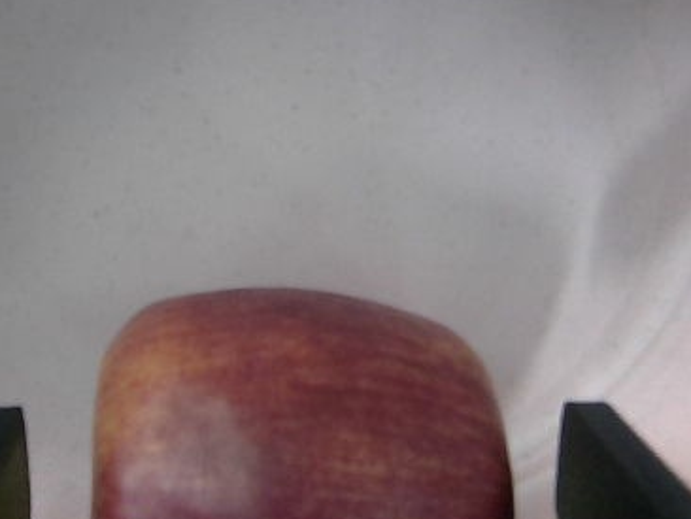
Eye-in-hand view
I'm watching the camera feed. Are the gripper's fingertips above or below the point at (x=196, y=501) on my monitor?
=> above
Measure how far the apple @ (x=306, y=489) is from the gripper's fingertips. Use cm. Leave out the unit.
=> 4.1
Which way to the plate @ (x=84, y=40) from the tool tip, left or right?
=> left
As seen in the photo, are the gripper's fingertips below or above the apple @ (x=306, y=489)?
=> above
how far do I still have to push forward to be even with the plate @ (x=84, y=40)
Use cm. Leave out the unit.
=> 0.5
